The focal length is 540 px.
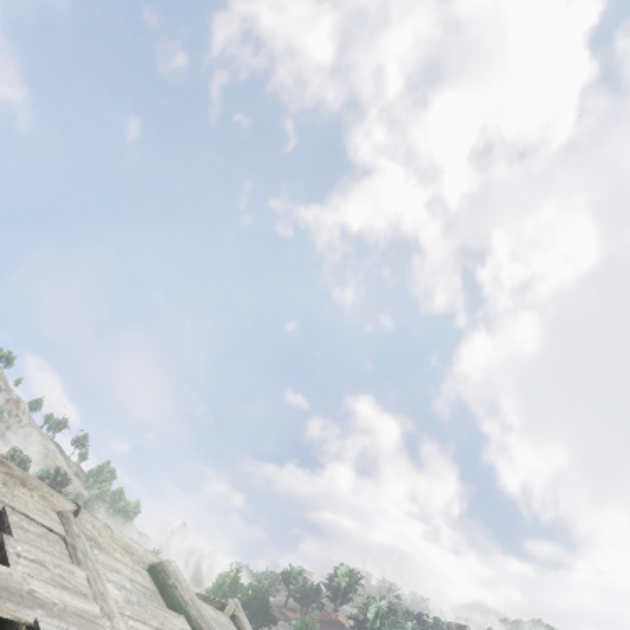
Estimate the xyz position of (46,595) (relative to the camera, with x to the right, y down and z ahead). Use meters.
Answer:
(-2.72, 2.88, 5.21)

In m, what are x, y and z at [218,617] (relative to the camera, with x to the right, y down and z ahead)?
(-1.75, 5.52, 9.26)

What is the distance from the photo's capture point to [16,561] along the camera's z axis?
5.31 m

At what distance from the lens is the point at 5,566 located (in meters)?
5.08

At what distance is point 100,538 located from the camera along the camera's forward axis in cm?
748

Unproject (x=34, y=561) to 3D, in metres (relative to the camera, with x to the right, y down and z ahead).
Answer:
(-3.02, 2.69, 5.56)

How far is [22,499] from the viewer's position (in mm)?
6589

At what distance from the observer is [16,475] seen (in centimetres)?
672

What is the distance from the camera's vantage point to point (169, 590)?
7.91 m

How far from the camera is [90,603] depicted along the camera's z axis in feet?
18.7

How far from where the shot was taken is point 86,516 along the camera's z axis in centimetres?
738

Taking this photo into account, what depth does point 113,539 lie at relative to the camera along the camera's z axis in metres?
7.80
